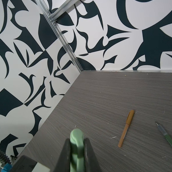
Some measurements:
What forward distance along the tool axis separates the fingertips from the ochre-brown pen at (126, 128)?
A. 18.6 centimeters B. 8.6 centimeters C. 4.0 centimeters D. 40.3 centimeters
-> A
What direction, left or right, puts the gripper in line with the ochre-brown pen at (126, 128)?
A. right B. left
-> A
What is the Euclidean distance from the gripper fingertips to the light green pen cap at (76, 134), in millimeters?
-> 14 millimeters
